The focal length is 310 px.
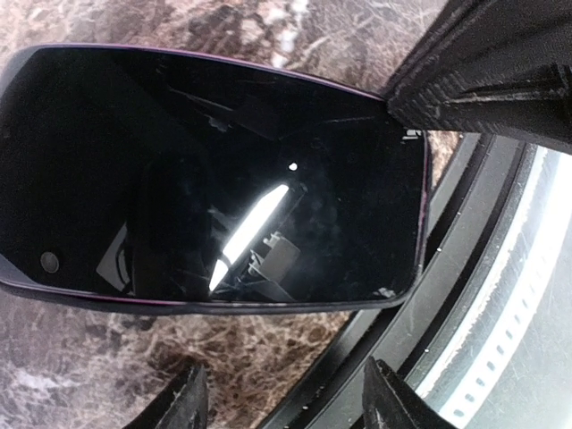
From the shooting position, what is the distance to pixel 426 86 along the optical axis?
0.234ft

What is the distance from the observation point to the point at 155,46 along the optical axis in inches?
3.51

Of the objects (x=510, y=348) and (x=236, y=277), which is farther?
(x=510, y=348)

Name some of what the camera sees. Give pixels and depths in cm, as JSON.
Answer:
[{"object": "black table rail", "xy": [465, 296], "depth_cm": 12.6}, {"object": "phone", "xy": [206, 170], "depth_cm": 8.1}]

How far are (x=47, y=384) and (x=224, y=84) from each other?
124mm

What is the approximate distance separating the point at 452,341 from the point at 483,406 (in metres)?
0.074

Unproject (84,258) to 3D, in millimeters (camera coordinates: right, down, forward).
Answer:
(-53, 12, 72)

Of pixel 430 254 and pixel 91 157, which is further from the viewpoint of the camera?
pixel 430 254

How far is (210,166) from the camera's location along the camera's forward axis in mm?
81

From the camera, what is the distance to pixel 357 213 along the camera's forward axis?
0.096 m

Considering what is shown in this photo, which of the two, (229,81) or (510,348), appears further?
(510,348)

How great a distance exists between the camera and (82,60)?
0.219ft

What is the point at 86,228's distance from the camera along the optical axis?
0.072 metres

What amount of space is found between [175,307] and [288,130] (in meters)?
0.060

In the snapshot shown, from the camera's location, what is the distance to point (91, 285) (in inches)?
2.86

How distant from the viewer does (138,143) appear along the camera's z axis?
0.246 ft

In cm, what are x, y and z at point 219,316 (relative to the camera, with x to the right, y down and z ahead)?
(-2.0, 3.4, 9.8)

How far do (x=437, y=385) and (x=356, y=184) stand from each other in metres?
0.112
